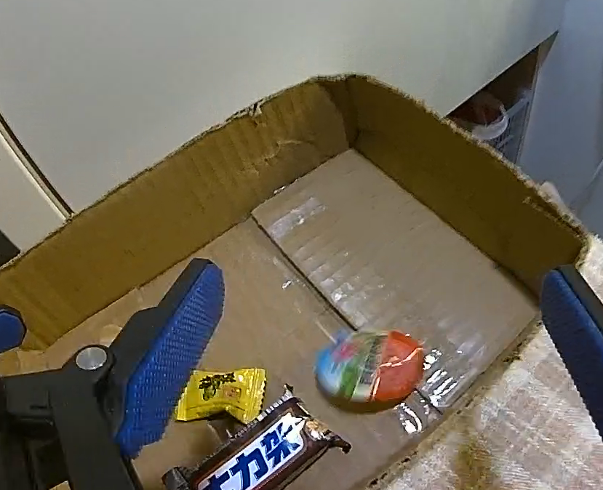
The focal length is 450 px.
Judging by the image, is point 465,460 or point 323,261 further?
point 323,261

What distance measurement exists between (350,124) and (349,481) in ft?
0.644

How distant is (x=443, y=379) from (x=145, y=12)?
236 mm

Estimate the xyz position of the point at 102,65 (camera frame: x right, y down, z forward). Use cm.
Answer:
(-11.3, -9.0, 21.4)

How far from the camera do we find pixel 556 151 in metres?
0.672

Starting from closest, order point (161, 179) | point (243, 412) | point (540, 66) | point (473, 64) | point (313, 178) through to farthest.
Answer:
point (243, 412), point (161, 179), point (313, 178), point (473, 64), point (540, 66)

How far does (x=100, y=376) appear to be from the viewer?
0.254ft

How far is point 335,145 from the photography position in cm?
26.8

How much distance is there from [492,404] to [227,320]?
0.135m

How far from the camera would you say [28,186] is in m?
0.225

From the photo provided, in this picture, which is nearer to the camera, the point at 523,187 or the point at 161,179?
the point at 523,187

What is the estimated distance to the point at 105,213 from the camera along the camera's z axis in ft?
0.699

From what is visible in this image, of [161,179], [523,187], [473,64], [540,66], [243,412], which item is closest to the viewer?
[523,187]

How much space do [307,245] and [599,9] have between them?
0.525m

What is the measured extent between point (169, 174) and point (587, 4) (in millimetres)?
573

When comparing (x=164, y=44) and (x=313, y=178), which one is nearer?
(x=164, y=44)

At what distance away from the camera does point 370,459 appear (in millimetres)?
180

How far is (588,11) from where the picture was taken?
0.449 metres

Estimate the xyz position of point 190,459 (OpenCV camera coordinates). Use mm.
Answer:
(-55, 103, 192)

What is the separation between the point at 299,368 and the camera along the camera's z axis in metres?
0.210

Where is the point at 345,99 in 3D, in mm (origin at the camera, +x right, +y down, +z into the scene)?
(24, -83, 244)

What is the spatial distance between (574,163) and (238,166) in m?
0.648

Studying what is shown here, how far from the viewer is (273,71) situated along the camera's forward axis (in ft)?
0.945
